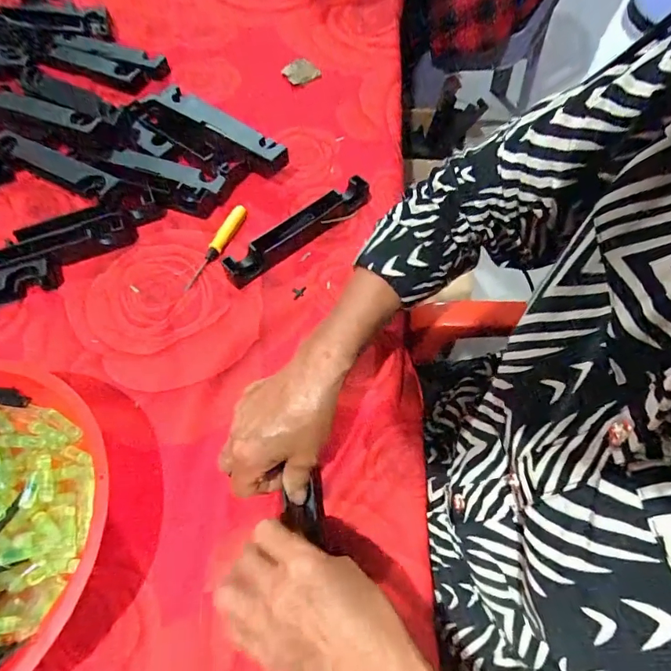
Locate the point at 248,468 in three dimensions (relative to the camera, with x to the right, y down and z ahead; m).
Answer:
(-0.062, 0.094, 0.309)

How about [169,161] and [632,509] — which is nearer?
[632,509]

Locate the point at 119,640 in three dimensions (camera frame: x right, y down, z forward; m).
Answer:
(-0.158, 0.223, 0.320)

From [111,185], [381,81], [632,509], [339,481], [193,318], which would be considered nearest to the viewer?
[632,509]

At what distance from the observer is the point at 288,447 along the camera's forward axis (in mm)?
307

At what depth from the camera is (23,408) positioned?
361 mm

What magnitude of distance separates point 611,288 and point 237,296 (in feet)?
1.170

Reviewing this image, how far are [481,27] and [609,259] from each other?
1.006 m

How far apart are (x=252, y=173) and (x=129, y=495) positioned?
0.385m

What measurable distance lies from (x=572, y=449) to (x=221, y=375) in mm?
302

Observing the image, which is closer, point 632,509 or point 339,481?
point 632,509

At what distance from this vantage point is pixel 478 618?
0.337m

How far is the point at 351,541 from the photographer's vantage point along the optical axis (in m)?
0.349

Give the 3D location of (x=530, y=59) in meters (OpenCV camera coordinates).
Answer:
(0.502, -0.710, 1.126)

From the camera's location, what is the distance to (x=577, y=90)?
268 mm

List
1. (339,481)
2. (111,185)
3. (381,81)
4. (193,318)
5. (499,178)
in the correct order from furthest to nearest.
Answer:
(381,81), (111,185), (193,318), (339,481), (499,178)

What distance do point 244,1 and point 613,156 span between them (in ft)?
2.658

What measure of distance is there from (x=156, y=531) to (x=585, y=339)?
344 mm

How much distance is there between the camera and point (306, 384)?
301mm

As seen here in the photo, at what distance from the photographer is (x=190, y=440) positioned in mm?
390

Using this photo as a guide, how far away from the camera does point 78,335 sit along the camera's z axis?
45.2 centimetres

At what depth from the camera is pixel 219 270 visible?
0.492 m

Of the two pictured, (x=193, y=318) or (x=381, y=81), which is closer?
(x=193, y=318)
